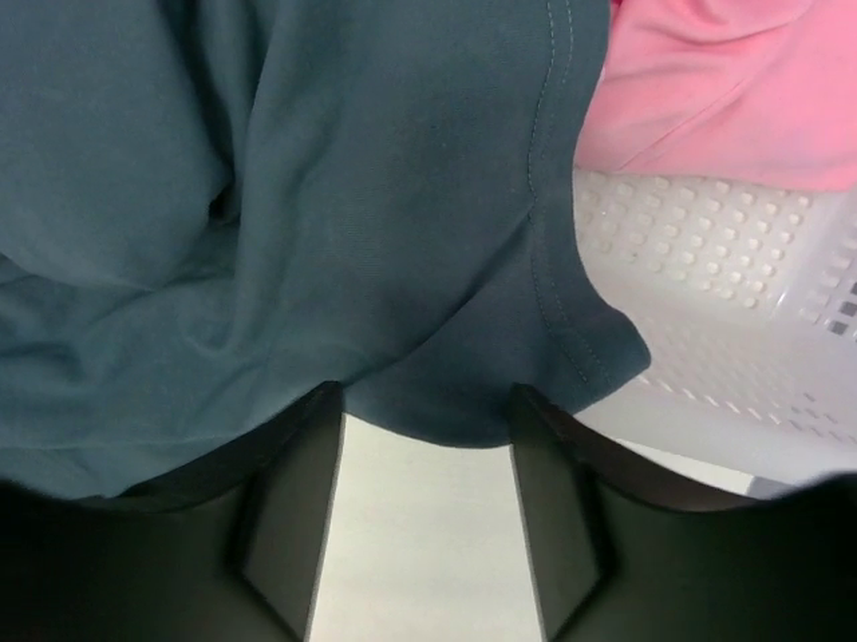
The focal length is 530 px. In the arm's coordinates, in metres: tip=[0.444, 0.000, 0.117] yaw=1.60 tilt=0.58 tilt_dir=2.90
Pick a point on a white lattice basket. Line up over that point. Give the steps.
White lattice basket: at (725, 335)
Where the gripper would land: (423, 392)
Offset right in the image ≈ 0.168 m
Offset up in the image ≈ -0.025 m (as if seen from straight overhead; perspective puts the point's pixel above the landing spot)
Image right, in the arm's axes = (cos(yaw), sin(yaw)) = (cos(1.60), sin(1.60)) = (-0.029, 1.000)
Image up, in the arm's axes = (-sin(yaw), cos(yaw)) = (-1.000, -0.029)
Move = offset right × image right + offset up × image up = 0.168 × (-0.029, 1.000) + (-0.025) × (-1.000, -0.029) = (0.020, 0.169) m
Target = tip + move = (0.444, 0.000) + (0.020, 0.169) = (0.464, 0.169) m
Distance to move = √(0.020² + 0.169²) = 0.170 m
Already lined up (within 0.02 m)? 0.170 ≥ 0.02, so no
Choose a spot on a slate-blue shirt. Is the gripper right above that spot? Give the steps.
Slate-blue shirt: at (335, 201)
Where the gripper would land: (423, 392)
Offset right in the image ≈ -0.021 m
Offset up in the image ≈ 0.053 m
Image right, in the arm's axes = (cos(yaw), sin(yaw)) = (cos(1.60), sin(1.60)) = (-0.029, 1.000)
Image up, in the arm's axes = (-sin(yaw), cos(yaw)) = (-1.000, -0.029)
Move = offset right × image right + offset up × image up = -0.021 × (-0.029, 1.000) + 0.053 × (-1.000, -0.029) = (-0.052, -0.023) m
Target = tip + move = (0.444, 0.000) + (-0.052, -0.023) = (0.392, -0.023) m
Distance to move = √((-0.052)² + (-0.023)²) = 0.057 m
Lined up (within 0.02 m)? 0.057 ≥ 0.02, so no
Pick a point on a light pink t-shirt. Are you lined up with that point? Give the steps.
Light pink t-shirt: at (725, 95)
Where the gripper would land: (423, 392)
Offset right in the image ≈ 0.134 m
Offset up in the image ≈ 0.086 m
Image right, in the arm's axes = (cos(yaw), sin(yaw)) = (cos(1.60), sin(1.60)) = (-0.029, 1.000)
Image up, in the arm's axes = (-sin(yaw), cos(yaw)) = (-1.000, -0.029)
Move = offset right × image right + offset up × image up = 0.134 × (-0.029, 1.000) + 0.086 × (-1.000, -0.029) = (-0.090, 0.132) m
Target = tip + move = (0.444, 0.000) + (-0.090, 0.132) = (0.354, 0.132) m
Distance to move = √((-0.090)² + 0.132²) = 0.160 m
Lined up (within 0.02 m)? 0.160 ≥ 0.02, so no
